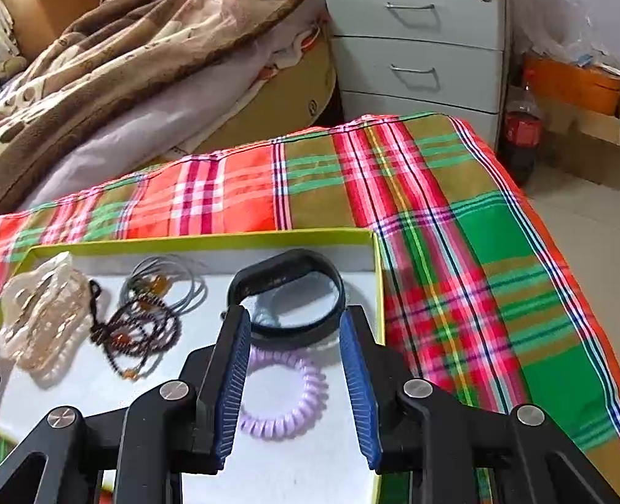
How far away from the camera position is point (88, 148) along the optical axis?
19.21 inches

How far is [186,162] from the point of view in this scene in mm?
321

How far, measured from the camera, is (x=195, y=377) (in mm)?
86

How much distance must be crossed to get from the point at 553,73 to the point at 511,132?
20.0cm

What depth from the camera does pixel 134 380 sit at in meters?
0.200

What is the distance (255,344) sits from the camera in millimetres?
189

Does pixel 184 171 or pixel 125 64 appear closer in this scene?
pixel 184 171

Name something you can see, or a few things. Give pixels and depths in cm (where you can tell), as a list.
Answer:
- black wristband (288, 300): 22.0 cm
- dark bead bracelet (138, 333)
- lilac spiral hair tie (285, 395)

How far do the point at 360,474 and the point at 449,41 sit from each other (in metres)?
0.744

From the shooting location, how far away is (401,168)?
27.8 centimetres

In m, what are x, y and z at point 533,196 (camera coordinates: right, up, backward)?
(0.602, 0.139, -0.883)

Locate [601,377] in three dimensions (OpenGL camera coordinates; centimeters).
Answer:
(15.4, -6.9, -14.8)

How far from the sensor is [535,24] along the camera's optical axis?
694mm

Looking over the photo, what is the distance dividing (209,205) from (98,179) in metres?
0.341

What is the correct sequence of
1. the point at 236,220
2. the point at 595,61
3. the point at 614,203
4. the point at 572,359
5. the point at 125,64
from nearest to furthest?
the point at 572,359 < the point at 236,220 < the point at 125,64 < the point at 595,61 < the point at 614,203

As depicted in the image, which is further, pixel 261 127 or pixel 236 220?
pixel 261 127

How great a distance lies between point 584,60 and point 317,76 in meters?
0.706

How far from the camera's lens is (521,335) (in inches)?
7.00
